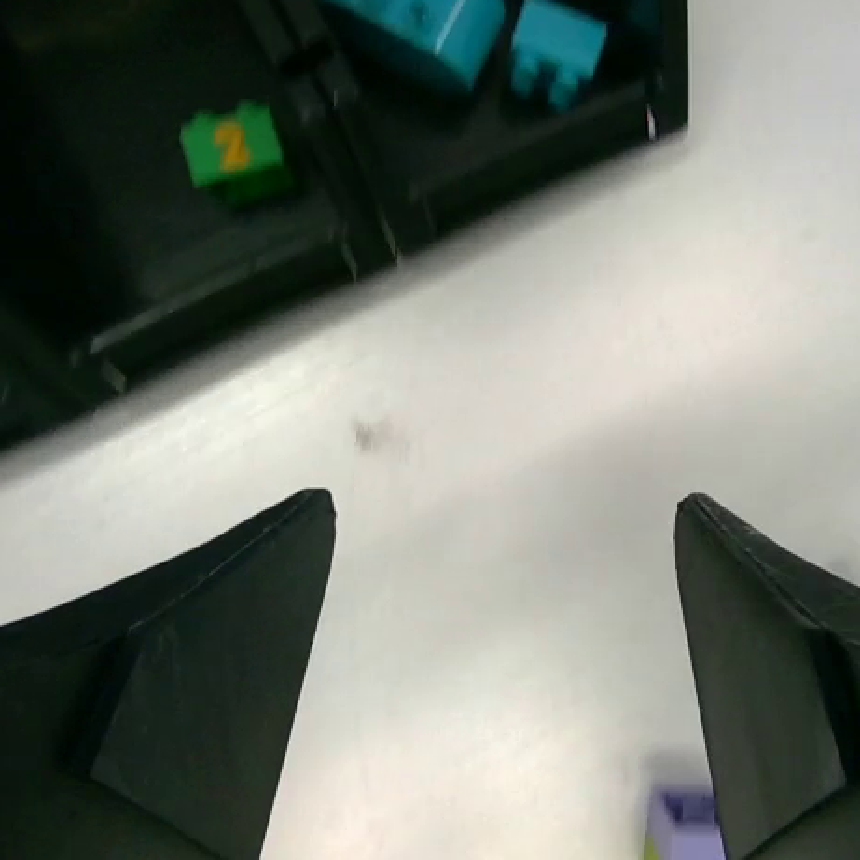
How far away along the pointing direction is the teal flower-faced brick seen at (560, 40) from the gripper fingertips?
approx. 18.6 cm
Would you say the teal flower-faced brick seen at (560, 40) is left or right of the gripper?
right
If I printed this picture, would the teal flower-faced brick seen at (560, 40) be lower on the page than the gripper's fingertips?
no
